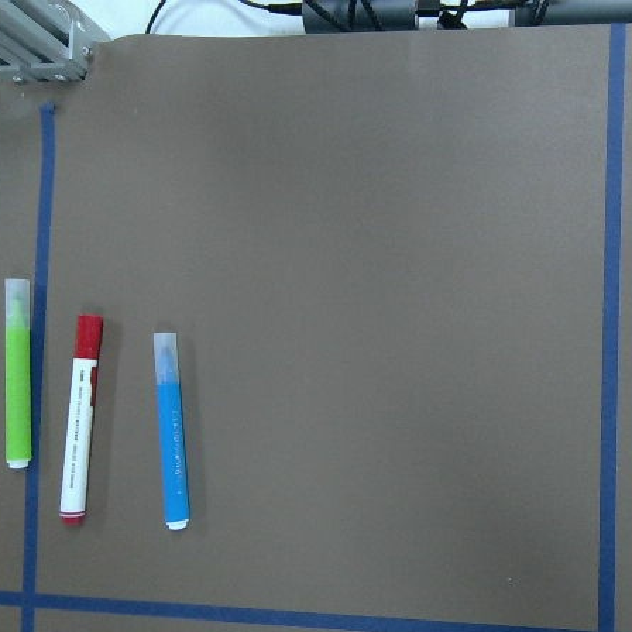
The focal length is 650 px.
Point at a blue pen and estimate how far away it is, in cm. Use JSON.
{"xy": [164, 342], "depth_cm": 44.7}
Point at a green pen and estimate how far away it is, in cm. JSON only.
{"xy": [17, 288], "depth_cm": 46.3}
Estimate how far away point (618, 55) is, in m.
0.432
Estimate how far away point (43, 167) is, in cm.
47.4
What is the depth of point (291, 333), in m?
0.446
